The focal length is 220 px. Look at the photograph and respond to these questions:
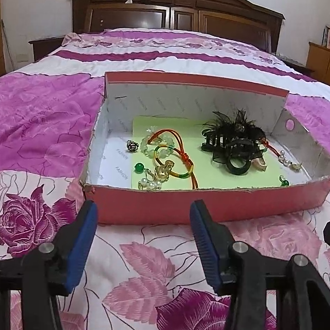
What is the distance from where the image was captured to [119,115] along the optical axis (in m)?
0.282

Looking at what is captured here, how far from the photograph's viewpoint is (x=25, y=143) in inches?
9.50

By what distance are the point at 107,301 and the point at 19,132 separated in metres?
0.260

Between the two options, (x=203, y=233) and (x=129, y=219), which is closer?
(x=203, y=233)

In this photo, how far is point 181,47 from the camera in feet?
3.429

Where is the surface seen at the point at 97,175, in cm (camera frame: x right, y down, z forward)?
(-6.8, 1.2, 21.1)

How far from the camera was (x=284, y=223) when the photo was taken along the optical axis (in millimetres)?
190

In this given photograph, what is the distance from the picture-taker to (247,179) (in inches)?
9.36

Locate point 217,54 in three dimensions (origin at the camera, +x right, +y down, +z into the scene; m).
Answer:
(0.285, -0.564, 0.985)

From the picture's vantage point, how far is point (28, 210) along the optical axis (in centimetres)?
16.2

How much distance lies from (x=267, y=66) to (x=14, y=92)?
114.2 centimetres

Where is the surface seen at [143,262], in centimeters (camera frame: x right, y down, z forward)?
(-1.5, 7.3, 14.8)

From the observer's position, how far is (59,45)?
1404 millimetres

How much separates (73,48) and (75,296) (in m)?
1.160

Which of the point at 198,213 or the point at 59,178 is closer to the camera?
the point at 198,213

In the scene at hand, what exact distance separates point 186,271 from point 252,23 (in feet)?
7.124

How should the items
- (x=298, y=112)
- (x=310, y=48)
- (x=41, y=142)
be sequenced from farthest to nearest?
(x=310, y=48) → (x=298, y=112) → (x=41, y=142)

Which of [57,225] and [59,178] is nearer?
[57,225]

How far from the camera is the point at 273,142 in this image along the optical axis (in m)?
0.315

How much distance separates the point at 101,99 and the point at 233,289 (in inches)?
13.21

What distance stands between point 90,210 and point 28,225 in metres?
0.094

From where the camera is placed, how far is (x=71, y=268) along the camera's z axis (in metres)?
0.069

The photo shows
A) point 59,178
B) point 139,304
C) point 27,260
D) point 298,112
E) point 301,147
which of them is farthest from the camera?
point 298,112
